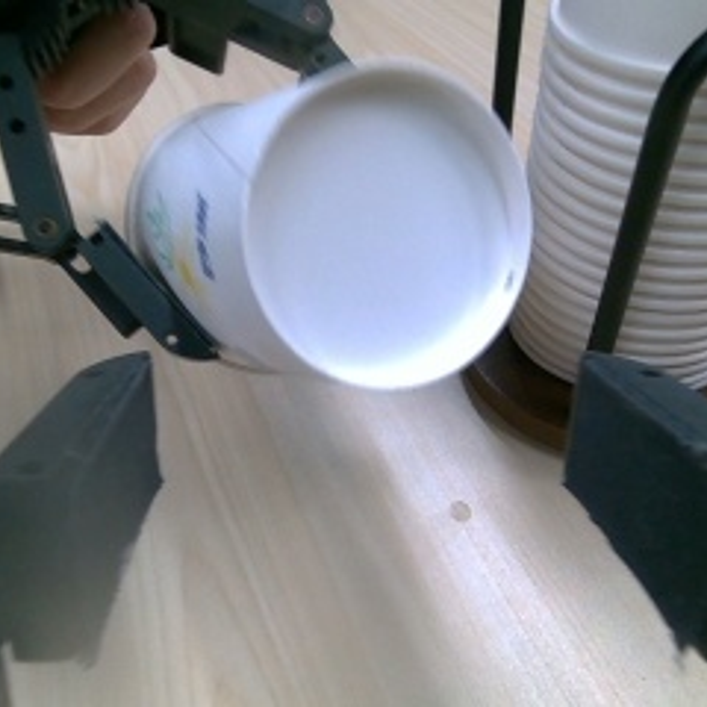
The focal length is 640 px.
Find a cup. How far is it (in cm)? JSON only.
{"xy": [331, 204], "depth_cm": 10.3}
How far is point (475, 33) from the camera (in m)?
0.40
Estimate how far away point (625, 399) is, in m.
0.09
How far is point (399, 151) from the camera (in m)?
0.10
